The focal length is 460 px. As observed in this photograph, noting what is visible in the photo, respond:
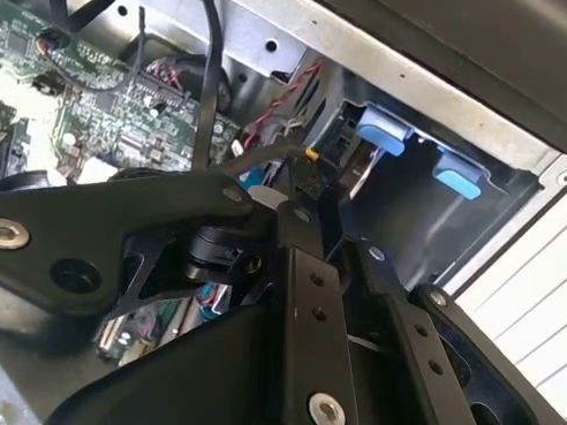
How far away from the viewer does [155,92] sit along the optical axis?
0.937 ft

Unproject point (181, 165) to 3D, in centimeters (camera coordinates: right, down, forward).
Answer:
(-7.0, -3.2, 31.5)

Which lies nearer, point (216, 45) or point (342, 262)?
point (342, 262)

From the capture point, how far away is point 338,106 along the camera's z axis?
0.146 metres

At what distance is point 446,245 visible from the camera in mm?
183

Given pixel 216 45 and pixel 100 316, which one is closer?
pixel 100 316

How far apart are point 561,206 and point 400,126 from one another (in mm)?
245

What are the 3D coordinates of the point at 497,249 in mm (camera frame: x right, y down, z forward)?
(74, 13, 154)

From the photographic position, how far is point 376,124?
0.481 feet

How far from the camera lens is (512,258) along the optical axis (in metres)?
0.355

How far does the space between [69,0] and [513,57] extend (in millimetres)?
260

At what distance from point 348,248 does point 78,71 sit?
239 mm

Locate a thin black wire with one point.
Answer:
(269,157)

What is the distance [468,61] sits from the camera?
12.0cm

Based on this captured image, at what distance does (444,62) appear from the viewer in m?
0.121

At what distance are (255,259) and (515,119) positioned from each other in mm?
84

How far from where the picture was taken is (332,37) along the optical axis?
0.395 ft

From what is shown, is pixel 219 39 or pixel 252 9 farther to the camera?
pixel 219 39
